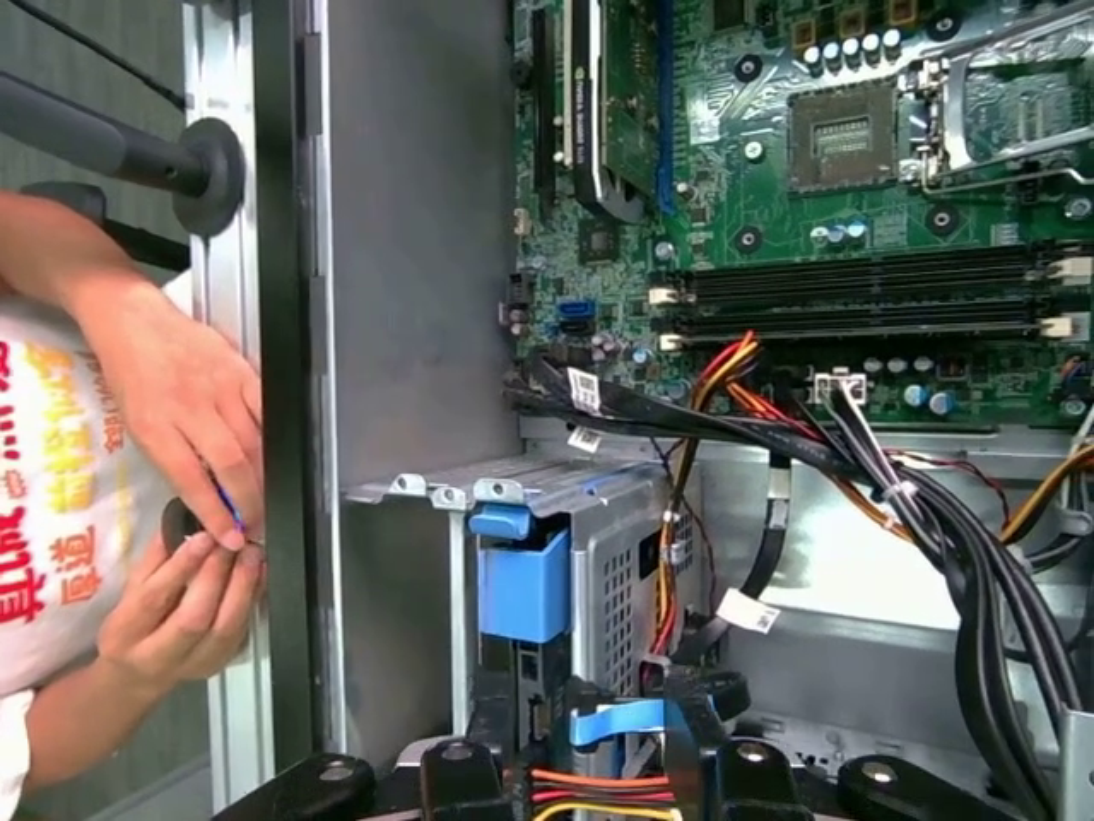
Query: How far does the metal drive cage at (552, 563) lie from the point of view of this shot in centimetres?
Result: It's roughly 20.0 cm from the lens.
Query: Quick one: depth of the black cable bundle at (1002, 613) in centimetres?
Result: Its depth is about 19.4 cm.
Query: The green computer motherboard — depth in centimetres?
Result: It's 27.0 cm away.
